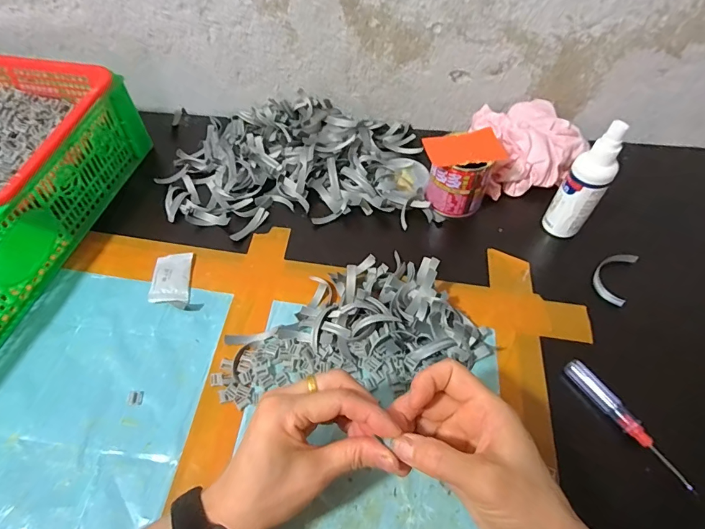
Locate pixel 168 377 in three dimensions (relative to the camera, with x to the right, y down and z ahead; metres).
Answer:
(-0.172, 0.105, 0.371)

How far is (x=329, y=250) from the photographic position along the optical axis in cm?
48.3

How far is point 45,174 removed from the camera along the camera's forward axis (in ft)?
1.379

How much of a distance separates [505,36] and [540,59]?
0.175ft

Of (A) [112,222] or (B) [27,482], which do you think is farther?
(A) [112,222]

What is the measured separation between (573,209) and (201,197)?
0.424 meters

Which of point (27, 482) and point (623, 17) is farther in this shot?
point (623, 17)

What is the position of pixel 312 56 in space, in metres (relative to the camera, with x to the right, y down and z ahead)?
(-0.054, -0.266, 0.555)

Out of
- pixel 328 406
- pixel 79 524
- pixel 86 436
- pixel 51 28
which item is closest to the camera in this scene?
pixel 328 406

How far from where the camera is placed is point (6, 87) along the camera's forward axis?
0.519 m

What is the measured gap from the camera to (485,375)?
0.383 m

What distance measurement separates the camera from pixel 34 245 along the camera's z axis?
42.1 centimetres

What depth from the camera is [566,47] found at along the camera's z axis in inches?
20.31

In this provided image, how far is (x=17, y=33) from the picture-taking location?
0.578 meters

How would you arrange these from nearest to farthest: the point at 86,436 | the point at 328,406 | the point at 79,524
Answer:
1. the point at 328,406
2. the point at 79,524
3. the point at 86,436

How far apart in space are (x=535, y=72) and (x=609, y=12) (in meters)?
0.085

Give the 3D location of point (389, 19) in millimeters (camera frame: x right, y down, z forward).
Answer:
(42, -284, 512)

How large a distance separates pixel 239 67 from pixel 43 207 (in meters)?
0.307

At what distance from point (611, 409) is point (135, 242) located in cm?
51.0

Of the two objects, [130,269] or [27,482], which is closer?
[27,482]

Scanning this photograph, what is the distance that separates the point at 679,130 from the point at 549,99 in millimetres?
176

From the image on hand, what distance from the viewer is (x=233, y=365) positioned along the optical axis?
1.232ft

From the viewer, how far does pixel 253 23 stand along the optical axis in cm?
53.2
